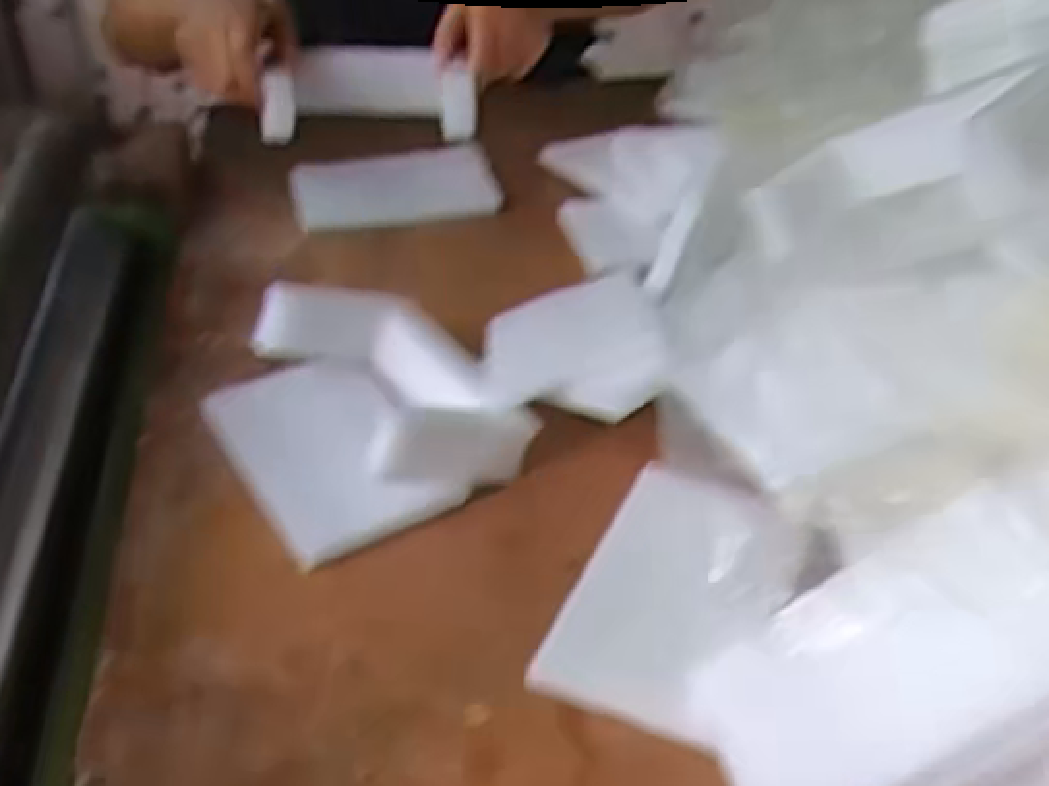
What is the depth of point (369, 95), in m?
0.91
